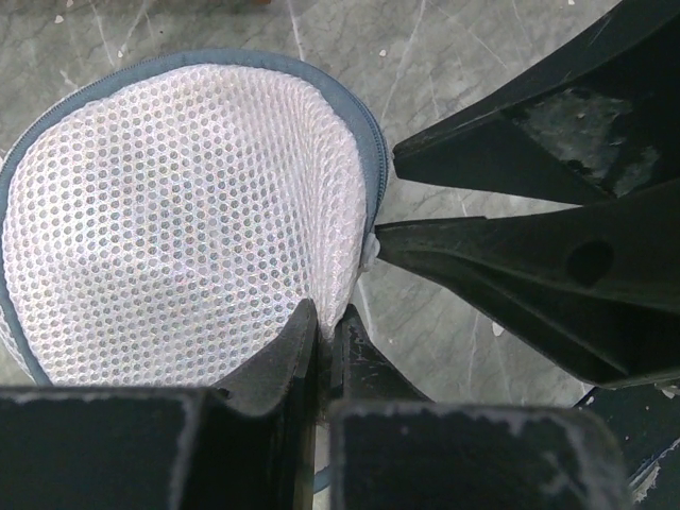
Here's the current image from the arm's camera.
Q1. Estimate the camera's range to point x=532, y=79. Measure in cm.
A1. 10.8

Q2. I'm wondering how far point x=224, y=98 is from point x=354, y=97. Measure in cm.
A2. 5.0

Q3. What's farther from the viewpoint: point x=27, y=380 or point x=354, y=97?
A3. point x=27, y=380

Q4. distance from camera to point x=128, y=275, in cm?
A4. 16.3

